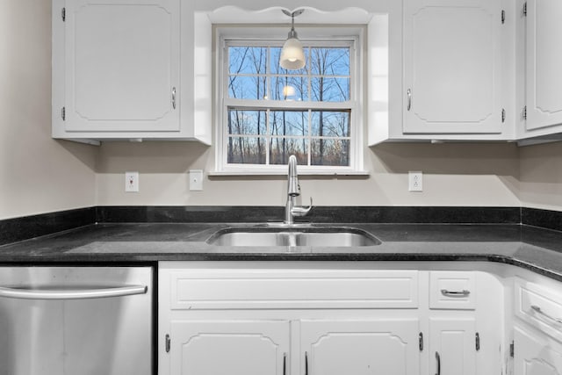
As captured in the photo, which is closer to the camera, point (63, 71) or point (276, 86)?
point (63, 71)

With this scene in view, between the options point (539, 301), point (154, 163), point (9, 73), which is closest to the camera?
point (539, 301)

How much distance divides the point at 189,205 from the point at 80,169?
588 mm

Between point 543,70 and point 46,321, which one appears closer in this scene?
point 46,321

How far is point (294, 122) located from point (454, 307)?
1.29m

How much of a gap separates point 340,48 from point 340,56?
5cm

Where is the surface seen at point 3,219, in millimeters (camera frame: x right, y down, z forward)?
(-1083, 123, 1305)

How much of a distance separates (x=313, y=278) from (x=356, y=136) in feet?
3.47

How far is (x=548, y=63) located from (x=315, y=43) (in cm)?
116

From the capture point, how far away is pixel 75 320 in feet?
3.82

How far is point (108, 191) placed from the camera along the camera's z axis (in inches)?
75.5

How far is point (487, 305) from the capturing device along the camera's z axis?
120cm

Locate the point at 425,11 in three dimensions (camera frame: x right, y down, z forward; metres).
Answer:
(0.68, -0.82, 1.57)

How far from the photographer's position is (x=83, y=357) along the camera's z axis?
117 centimetres

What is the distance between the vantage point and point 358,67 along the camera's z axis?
199cm

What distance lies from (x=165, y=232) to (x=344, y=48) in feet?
4.86

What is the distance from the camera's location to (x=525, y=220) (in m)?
1.86

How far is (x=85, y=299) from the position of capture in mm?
1153

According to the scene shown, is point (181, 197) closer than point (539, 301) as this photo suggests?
No

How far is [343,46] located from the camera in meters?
2.03

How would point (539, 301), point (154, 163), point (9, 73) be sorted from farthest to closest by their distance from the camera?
point (154, 163)
point (9, 73)
point (539, 301)

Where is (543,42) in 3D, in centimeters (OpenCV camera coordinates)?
(112, -62, 143)

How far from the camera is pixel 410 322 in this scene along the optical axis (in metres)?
1.21
